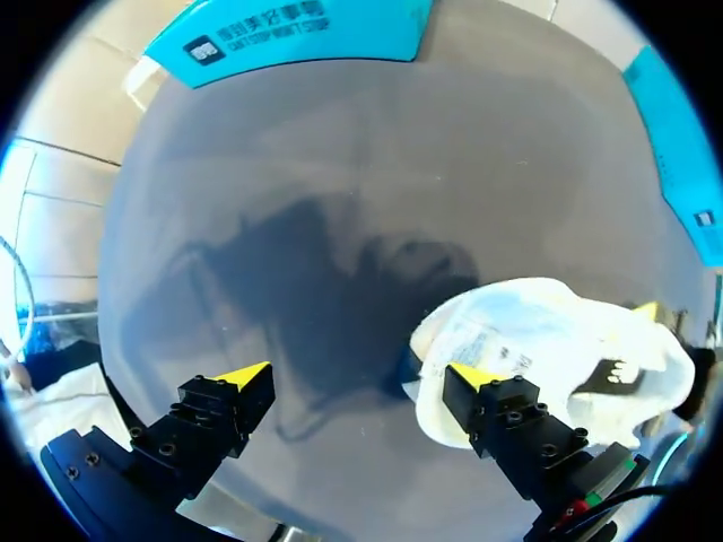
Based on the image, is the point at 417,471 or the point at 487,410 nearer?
the point at 487,410

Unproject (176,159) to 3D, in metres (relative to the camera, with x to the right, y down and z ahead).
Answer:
(-0.253, -0.163, 0.229)

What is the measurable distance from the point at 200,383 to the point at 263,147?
0.705 ft

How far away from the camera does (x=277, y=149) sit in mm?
196

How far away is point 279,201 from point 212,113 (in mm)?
197

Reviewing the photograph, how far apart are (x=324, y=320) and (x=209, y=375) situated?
164 mm

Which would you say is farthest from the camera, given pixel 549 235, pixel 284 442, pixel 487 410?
pixel 284 442

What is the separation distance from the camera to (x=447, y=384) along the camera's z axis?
10.1 cm

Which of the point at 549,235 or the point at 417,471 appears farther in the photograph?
the point at 417,471

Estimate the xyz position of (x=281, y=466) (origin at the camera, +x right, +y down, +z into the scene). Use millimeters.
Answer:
(-90, 220, 201)

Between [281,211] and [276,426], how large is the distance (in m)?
0.211

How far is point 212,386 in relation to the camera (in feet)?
0.240

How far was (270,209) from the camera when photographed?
197 millimetres

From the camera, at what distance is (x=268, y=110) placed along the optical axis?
0.199 metres

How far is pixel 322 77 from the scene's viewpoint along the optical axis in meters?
0.187

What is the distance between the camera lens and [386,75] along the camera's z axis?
17.5cm

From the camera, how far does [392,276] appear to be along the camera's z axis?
0.178 metres
